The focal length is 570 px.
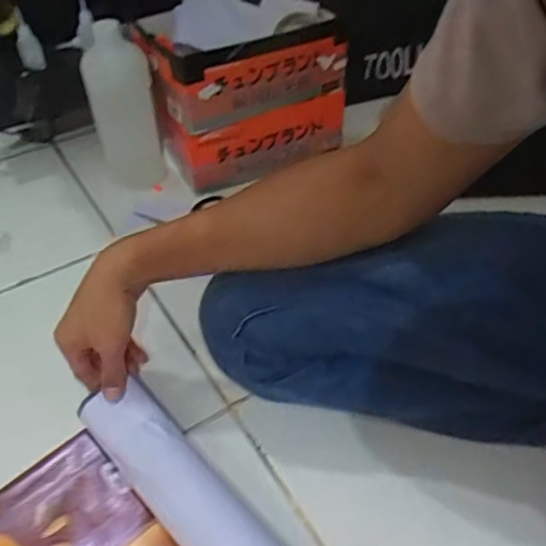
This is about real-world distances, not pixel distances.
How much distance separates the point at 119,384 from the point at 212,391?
99 millimetres

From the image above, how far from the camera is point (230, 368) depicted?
0.515m

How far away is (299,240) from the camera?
47.6cm

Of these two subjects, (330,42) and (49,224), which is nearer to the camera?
(330,42)

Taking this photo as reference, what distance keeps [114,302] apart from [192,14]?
1.719 ft

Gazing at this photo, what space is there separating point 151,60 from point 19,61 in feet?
0.741

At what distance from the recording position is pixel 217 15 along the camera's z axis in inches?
32.28

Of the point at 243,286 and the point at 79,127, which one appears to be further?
the point at 79,127

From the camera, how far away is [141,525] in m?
0.497

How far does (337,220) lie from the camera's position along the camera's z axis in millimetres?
467

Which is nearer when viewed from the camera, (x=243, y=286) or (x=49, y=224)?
(x=243, y=286)

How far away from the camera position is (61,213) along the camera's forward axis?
0.999 meters

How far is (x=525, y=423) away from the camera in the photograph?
0.512 meters

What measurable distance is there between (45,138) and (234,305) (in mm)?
640

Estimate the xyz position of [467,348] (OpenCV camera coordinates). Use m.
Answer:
(0.155, 0.060, 0.450)

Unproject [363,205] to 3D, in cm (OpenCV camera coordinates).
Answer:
(7.4, -5.5, 46.1)

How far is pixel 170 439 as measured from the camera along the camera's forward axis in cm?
51.9

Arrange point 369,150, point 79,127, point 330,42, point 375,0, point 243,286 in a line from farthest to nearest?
1. point 375,0
2. point 79,127
3. point 330,42
4. point 243,286
5. point 369,150

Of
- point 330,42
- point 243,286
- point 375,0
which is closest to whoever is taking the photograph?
point 243,286

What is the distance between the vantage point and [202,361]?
65.3cm

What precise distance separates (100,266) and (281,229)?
0.536 ft

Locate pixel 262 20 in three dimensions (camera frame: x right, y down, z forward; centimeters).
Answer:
(-1.5, -37.2, 83.8)

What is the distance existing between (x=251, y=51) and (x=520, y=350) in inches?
19.57
